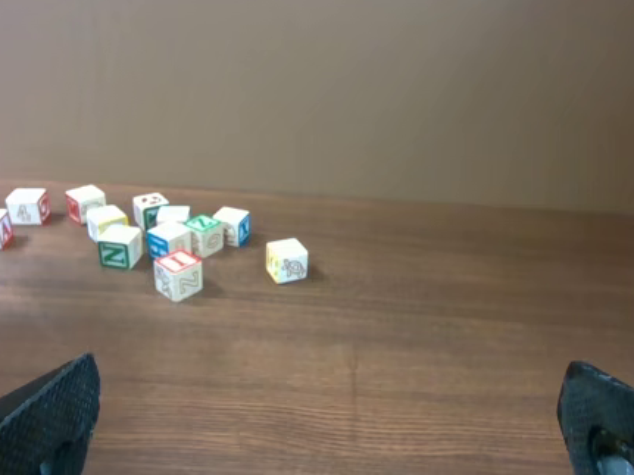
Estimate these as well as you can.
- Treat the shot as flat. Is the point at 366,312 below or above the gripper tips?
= above
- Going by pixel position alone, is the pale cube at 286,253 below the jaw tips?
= no
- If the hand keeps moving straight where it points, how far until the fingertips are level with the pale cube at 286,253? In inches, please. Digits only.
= 12
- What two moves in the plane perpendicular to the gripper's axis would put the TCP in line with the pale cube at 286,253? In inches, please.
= left 2, down 6
